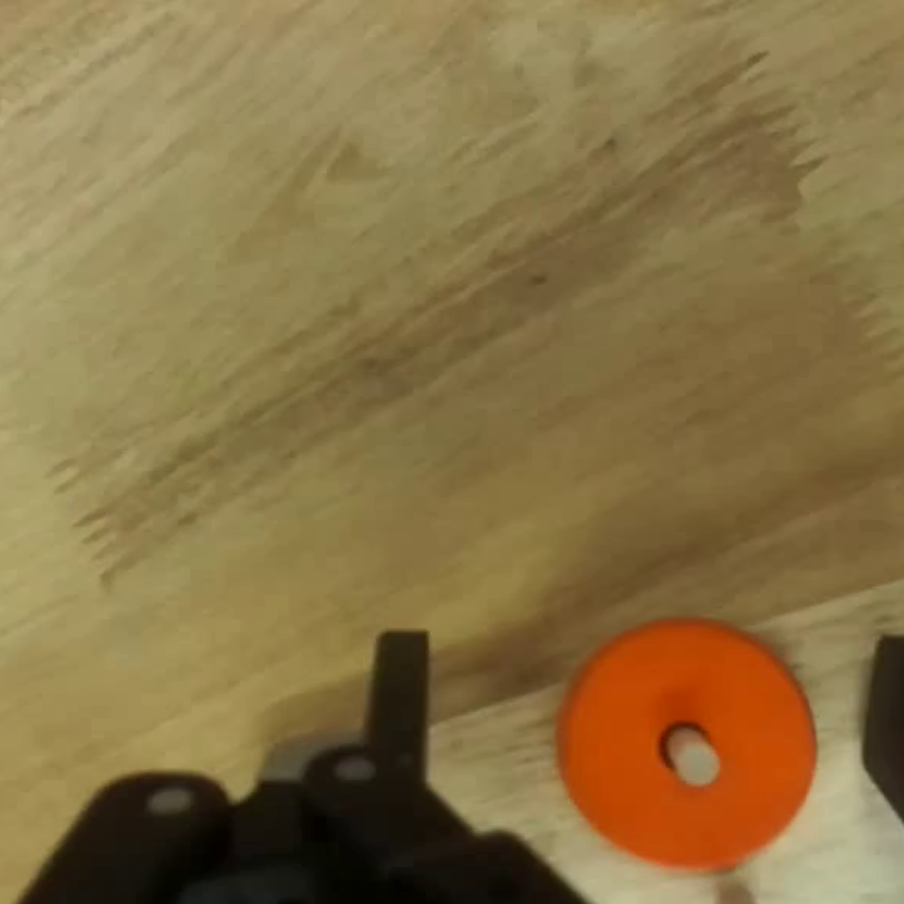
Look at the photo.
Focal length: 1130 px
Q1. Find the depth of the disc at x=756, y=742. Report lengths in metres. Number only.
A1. 0.179

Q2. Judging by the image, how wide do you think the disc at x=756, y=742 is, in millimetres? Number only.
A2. 40

